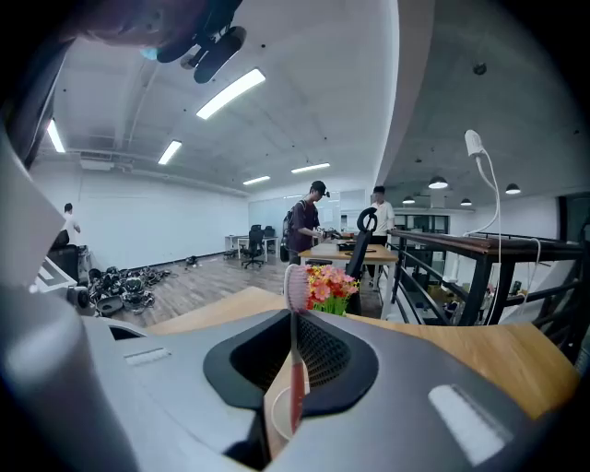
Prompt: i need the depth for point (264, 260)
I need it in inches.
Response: That's 175 inches.

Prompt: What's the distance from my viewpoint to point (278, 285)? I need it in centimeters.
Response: It's roughly 262 centimeters from the lens.

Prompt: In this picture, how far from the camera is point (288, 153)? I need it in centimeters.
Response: The camera is 427 centimeters from point (288, 153).

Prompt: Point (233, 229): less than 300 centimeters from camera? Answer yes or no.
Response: No

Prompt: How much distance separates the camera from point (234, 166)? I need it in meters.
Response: 4.93 meters from the camera.

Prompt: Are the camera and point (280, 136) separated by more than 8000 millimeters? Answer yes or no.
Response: No

